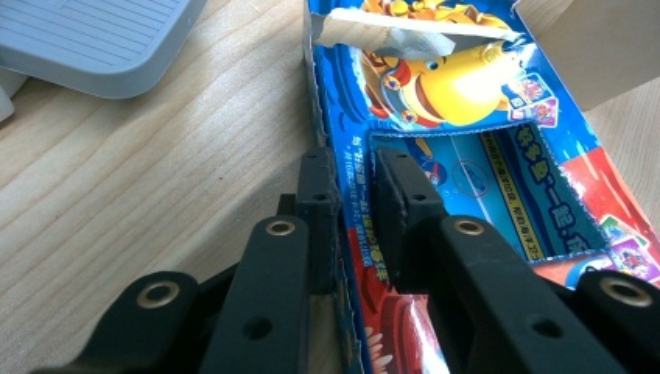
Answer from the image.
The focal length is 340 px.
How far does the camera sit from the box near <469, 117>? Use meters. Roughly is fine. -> About 0.12 m from the camera.
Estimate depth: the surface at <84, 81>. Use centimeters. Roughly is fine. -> I'd estimate 9 cm.
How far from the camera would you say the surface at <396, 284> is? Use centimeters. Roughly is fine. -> Looks like 8 cm.
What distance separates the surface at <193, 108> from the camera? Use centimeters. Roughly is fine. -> About 12 cm.
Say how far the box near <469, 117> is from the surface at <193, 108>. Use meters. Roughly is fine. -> Roughly 0.10 m in a straight line.
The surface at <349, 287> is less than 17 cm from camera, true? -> Yes
